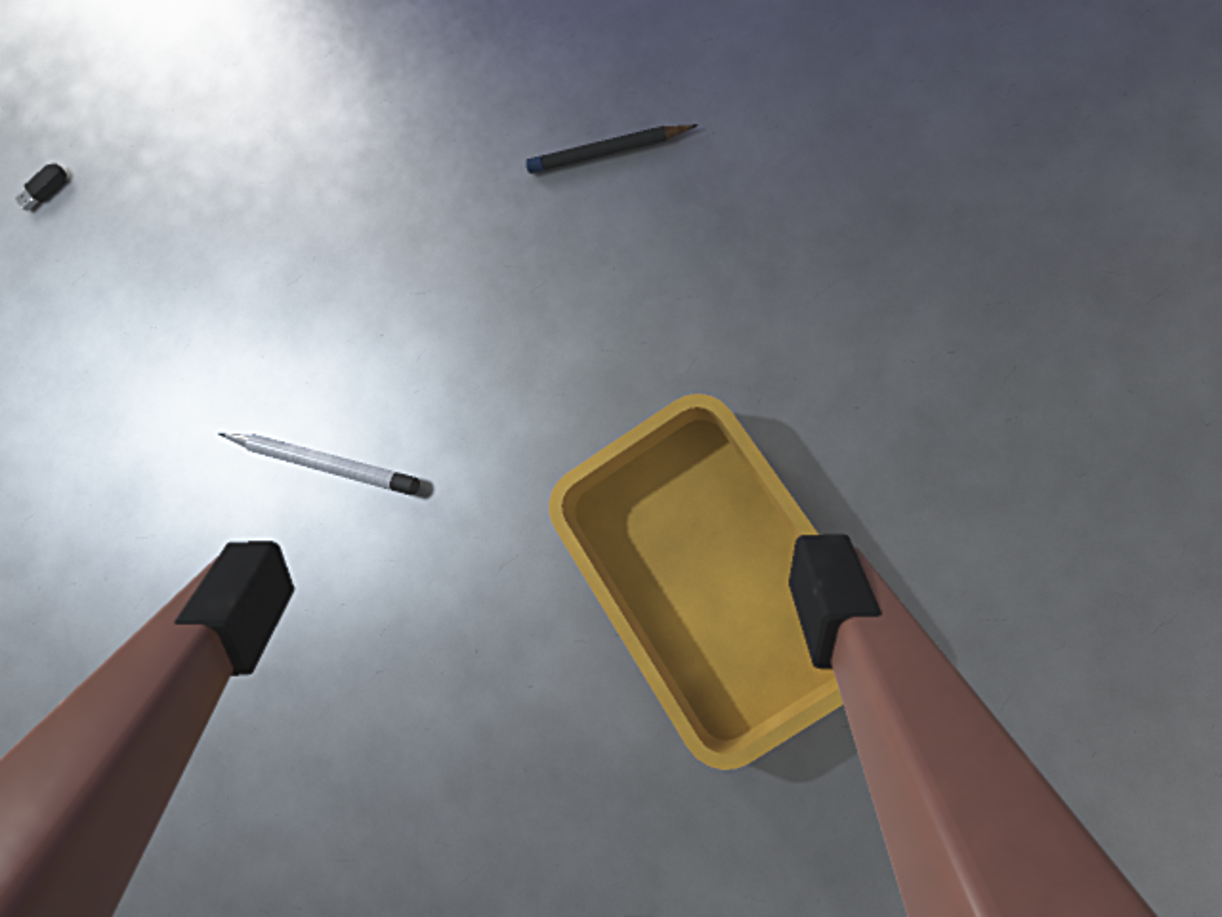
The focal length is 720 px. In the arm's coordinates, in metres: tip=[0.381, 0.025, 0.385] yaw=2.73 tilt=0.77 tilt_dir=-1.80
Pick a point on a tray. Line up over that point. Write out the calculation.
Tray: pixel (699, 577)
Spot straight below the gripper: (696, 574)
Error right in the picture ~ 0.002 m
Error up in the picture ~ -0.002 m
Picture right, in the arm's axes = (cos(yaw), sin(yaw)) = (cos(2.73), sin(2.73)) = (-0.916, 0.400)
Picture up, in the arm's axes = (-sin(yaw), cos(yaw)) = (-0.400, -0.916)
Move = error right * picture right + error up * picture up = 0.002 * (-0.916, 0.400) + (-0.002) * (-0.400, -0.916) = (-0.001, 0.003) m
New position = tip + move = (0.381, 0.025) + (-0.001, 0.003) = (0.380, 0.028) m
Length of the move = sqrt((-0.001)**2 + 0.003**2) = 0.003 m
Lined up before moving (within 0.02 m)? 0.003 < 0.02, so yes
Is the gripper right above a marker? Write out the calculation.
Marker: pixel (327, 463)
Spot straight below the gripper: (696, 574)
Error right in the picture ~ -0.229 m
Error up in the picture ~ 0.071 m
Picture right, in the arm's axes = (cos(yaw), sin(yaw)) = (cos(2.73), sin(2.73)) = (-0.916, 0.400)
Picture up, in the arm's axes = (-sin(yaw), cos(yaw)) = (-0.400, -0.916)
Move = error right * picture right + error up * picture up = -0.229 * (-0.916, 0.400) + 0.071 * (-0.400, -0.916) = (0.181, -0.157) m
New position = tip + move = (0.381, 0.025) + (0.181, -0.157) = (0.562, -0.132) m
Length of the move = sqrt(0.181**2 + (-0.157)**2) = 0.240 m
Lined up (within 0.02 m)? 0.240 >= 0.02, so no
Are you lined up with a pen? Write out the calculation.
Pen: pixel (604, 148)
Spot straight below the gripper: (696, 574)
Error right in the picture ~ -0.051 m
Error up in the picture ~ 0.268 m
Picture right, in the arm's axes = (cos(yaw), sin(yaw)) = (cos(2.73), sin(2.73)) = (-0.916, 0.400)
Picture up, in the arm's axes = (-sin(yaw), cos(yaw)) = (-0.400, -0.916)
Move = error right * picture right + error up * picture up = -0.051 * (-0.916, 0.400) + 0.268 * (-0.400, -0.916) = (-0.060, -0.266) m
New position = tip + move = (0.381, 0.025) + (-0.060, -0.266) = (0.321, -0.241) m
Length of the move = sqrt((-0.060)**2 + (-0.266)**2) = 0.273 m
Lined up (within 0.02 m)? 0.273 >= 0.02, so no
